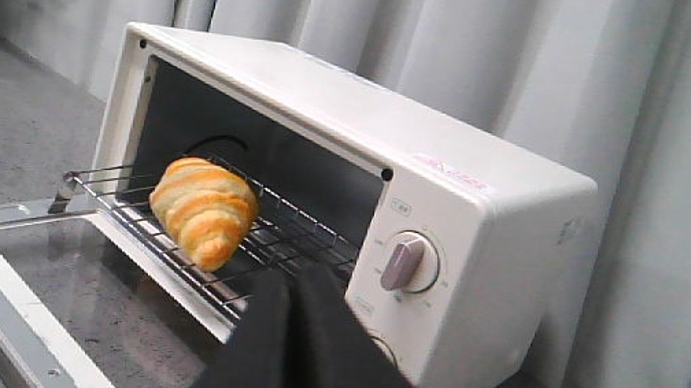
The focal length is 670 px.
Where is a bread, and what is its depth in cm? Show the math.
Pixel: (207, 209)
Opposite edges: (178, 245), (227, 170)
Size in the image = √((227 - 178)² + (245 - 170)²) = 90 px
Physical size ≈ 7.1 cm
Distance = focal length · physical size / size in the image = 670 · 7.1 / 90 = 52.9 cm
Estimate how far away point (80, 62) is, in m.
1.088
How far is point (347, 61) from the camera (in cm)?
77.6
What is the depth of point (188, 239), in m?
0.475
